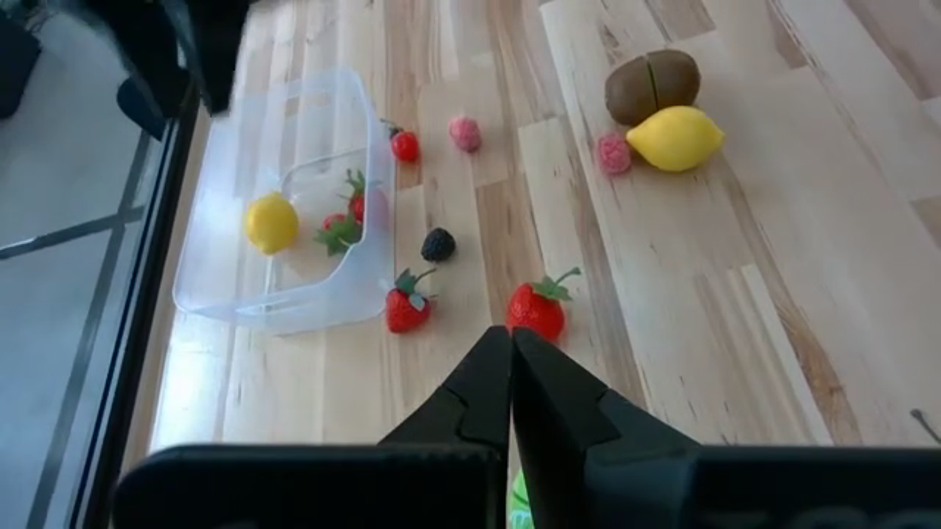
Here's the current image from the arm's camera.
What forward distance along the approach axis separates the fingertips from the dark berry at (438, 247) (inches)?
9.3 inches
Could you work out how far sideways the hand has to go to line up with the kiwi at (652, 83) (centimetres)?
right by 11.2 centimetres
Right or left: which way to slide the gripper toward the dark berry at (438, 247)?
left
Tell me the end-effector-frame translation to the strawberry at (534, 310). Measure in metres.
right by 0.026 metres / down by 0.069 metres / forward by 0.171 metres
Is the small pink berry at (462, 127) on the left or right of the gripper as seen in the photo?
left
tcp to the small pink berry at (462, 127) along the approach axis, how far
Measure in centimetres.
31.0 centimetres
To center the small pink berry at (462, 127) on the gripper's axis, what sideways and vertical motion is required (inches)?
left by 0.8 inches / up by 1.2 inches
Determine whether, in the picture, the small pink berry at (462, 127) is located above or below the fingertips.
above
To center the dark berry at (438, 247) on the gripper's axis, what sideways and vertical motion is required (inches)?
left by 1.5 inches / down by 1.9 inches
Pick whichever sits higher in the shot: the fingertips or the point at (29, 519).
the fingertips
